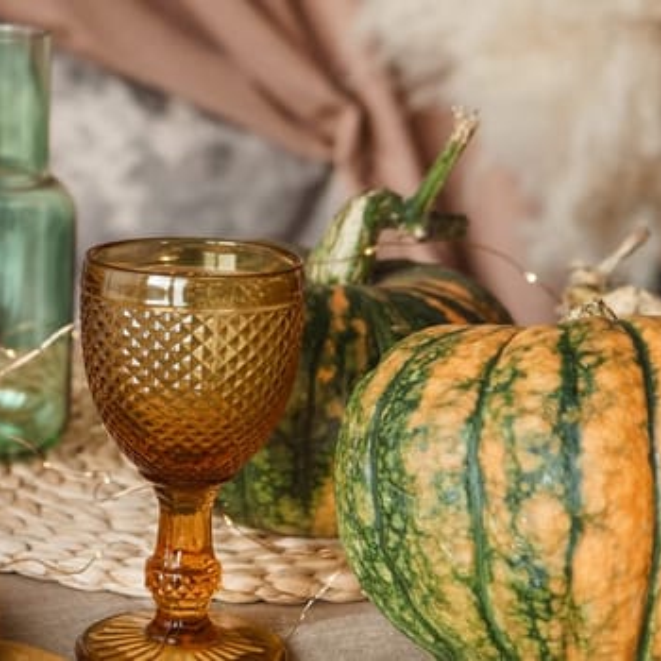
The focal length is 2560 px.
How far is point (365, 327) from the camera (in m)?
1.09
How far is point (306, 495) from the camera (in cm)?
110.6
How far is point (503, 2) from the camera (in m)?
1.53
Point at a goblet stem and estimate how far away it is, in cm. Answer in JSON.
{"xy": [182, 567], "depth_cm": 98.0}
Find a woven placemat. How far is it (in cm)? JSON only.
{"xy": [53, 514], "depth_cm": 114.9}
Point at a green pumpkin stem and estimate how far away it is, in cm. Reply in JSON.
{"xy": [389, 216], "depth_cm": 113.6}
